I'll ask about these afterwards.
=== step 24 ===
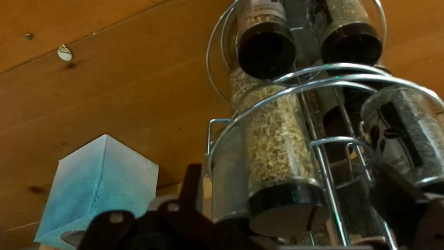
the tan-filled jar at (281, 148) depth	177 millimetres
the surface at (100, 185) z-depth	424 millimetres
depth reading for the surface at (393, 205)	134 millimetres
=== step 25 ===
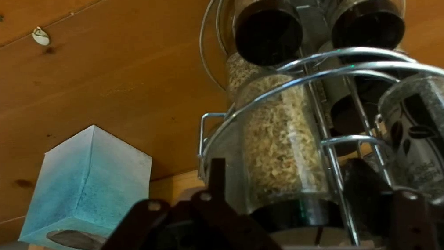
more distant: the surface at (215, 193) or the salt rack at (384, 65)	the salt rack at (384, 65)
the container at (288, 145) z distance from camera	147 millimetres
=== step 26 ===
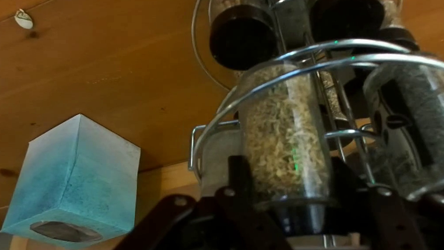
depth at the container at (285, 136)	141 millimetres
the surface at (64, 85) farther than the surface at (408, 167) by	226 millimetres
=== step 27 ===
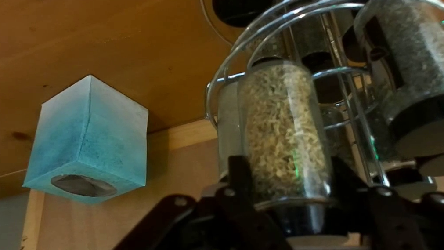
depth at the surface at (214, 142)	525 millimetres
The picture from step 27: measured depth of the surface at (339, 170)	147 millimetres
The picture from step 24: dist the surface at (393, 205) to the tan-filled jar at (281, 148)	62 millimetres
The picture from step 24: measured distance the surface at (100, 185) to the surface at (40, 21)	207 millimetres
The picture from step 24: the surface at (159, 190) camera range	582 millimetres
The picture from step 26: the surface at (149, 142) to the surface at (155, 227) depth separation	378 millimetres
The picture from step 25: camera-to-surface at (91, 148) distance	420 millimetres
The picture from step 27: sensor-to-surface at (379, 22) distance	186 millimetres
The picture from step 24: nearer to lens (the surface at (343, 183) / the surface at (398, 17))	the surface at (343, 183)
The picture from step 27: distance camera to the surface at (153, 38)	391 millimetres
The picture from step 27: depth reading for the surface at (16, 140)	566 millimetres
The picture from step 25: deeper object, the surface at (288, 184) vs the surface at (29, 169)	the surface at (29, 169)
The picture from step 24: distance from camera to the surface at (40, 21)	331 millimetres
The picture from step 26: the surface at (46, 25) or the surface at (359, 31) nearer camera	the surface at (359, 31)
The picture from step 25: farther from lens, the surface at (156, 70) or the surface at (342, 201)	the surface at (156, 70)
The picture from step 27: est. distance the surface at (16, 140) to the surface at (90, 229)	201 millimetres
